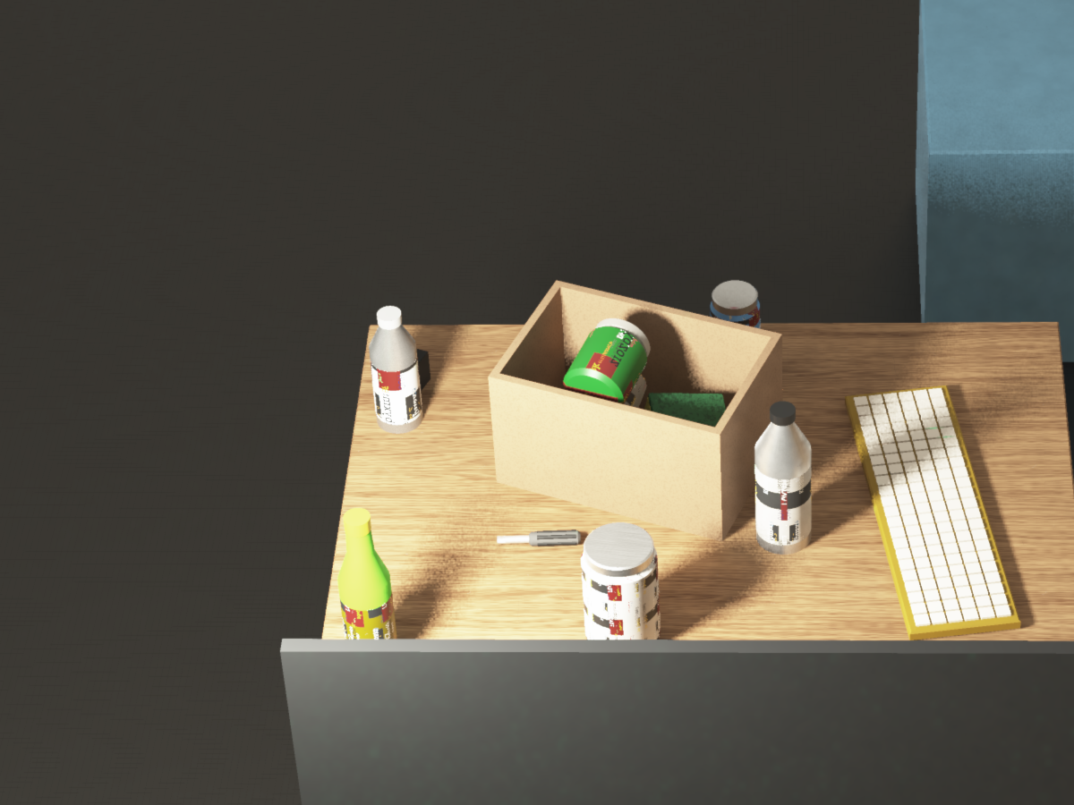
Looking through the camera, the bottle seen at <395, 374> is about 4.21 m away.
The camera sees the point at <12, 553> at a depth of 5.22 m.
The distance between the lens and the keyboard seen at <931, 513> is 4.08 m.
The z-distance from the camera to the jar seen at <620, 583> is 3.86 m.
